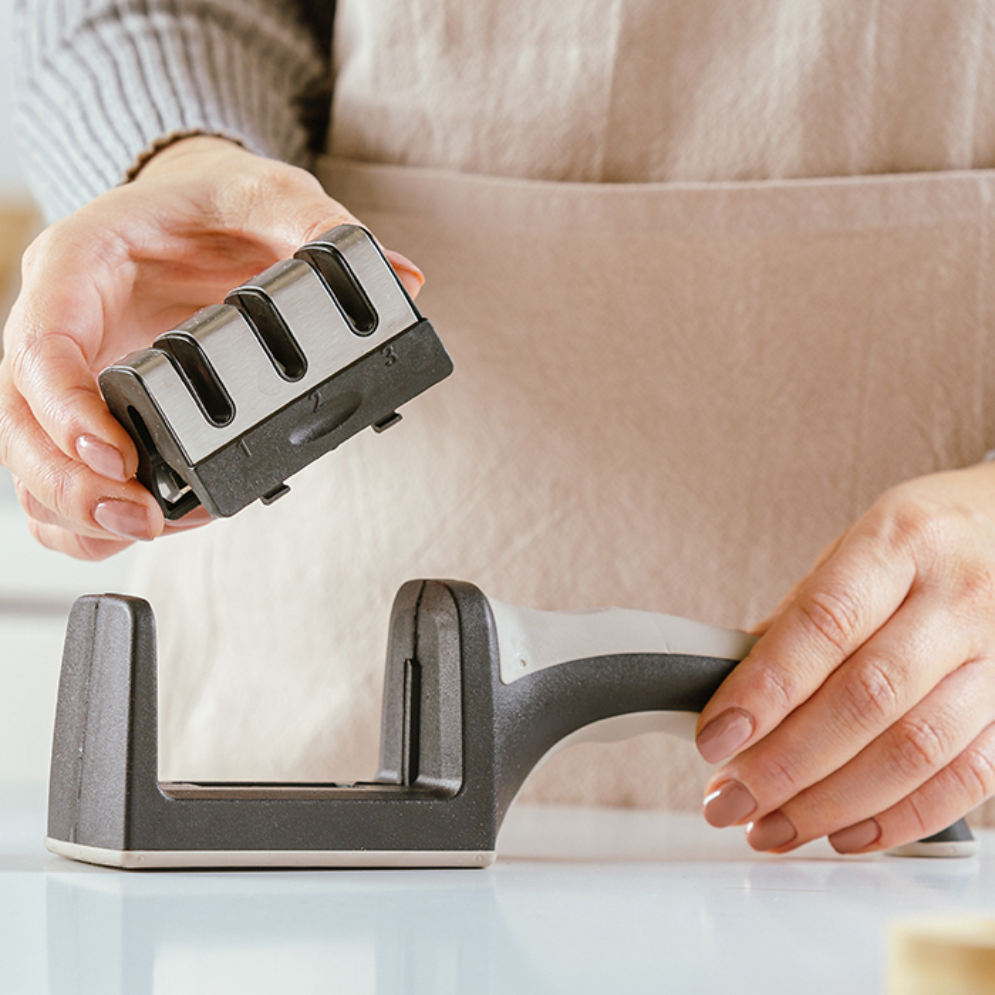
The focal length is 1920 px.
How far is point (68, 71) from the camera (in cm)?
59.8
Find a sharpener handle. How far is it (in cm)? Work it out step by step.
Position in the image: (624, 663)
Endpoints: (492, 611), (974, 837)
Apparent size = √((974 - 492)² + (837 - 611)²) = 532 px
Actual size ≈ 12.1 cm
Depth = focal length × actual size / apparent size = 1920 × 12.1 / 532 = 43.7 cm
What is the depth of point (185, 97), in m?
0.56
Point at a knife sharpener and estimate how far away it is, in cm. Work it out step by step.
Position in the image: (429, 737)
Endpoints: (53, 779), (963, 822)
Apparent size = √((963 - 53)² + (822 - 779)²) = 911 px
Actual size ≈ 19.2 cm
Depth = focal length × actual size / apparent size = 1920 × 19.2 / 911 = 40.5 cm
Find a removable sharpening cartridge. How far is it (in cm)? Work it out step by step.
Position in the image: (273, 375)
Endpoints: (140, 458), (407, 296)
Apparent size = √((407 - 140)² + (458 - 296)²) = 312 px
Actual size ≈ 6.2 cm
Depth = focal length × actual size / apparent size = 1920 × 6.2 / 312 = 38.2 cm
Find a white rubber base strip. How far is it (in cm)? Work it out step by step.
Position in the image: (272, 857)
Endpoints: (46, 845), (493, 862)
Apparent size = √((493 - 46)² + (862 - 845)²) = 447 px
Actual size ≈ 9.0 cm
Depth = focal length × actual size / apparent size = 1920 × 9.0 / 447 = 38.7 cm
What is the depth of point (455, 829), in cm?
40.2
